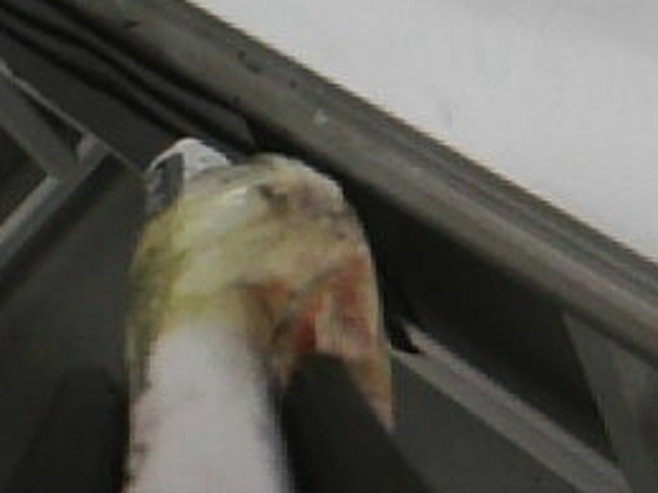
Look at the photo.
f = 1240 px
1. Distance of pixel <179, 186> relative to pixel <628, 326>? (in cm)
14.8 cm
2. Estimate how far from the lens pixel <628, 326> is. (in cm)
26.5 cm
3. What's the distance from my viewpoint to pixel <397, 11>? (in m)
0.283 m
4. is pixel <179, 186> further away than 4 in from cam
Yep
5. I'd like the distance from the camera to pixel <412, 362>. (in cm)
73.1 cm
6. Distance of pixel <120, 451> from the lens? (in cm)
9.6 cm
